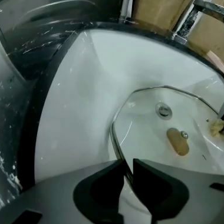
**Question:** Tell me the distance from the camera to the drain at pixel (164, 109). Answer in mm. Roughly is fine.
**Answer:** about 241mm

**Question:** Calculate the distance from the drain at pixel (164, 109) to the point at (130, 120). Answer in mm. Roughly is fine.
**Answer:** about 134mm

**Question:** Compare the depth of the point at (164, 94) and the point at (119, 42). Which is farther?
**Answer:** the point at (164, 94)

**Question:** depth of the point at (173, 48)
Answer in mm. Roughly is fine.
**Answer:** about 148mm

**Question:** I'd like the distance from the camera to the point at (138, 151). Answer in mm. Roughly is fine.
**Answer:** about 150mm

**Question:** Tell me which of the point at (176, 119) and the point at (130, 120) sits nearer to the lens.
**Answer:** the point at (130, 120)

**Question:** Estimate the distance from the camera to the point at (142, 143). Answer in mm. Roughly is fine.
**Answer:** about 163mm

